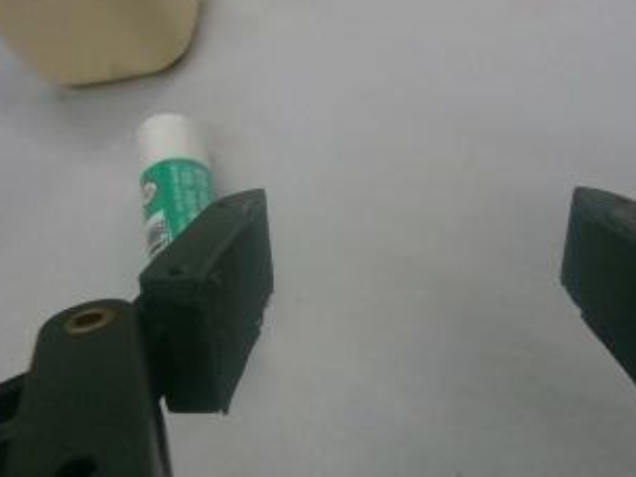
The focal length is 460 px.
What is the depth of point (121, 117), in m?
0.217
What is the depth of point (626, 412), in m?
0.124
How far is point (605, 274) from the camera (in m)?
0.087
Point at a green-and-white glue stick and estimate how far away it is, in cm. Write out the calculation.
Location: (172, 185)
Edge pixels: (140, 187), (213, 179)
Size in pixels = √((213 - 140)² + (187 - 179)²) = 73 px
Actual size ≈ 2.5 cm
Distance = focal length · actual size / size in pixels = 460 · 2.5 / 73 = 15.8 cm
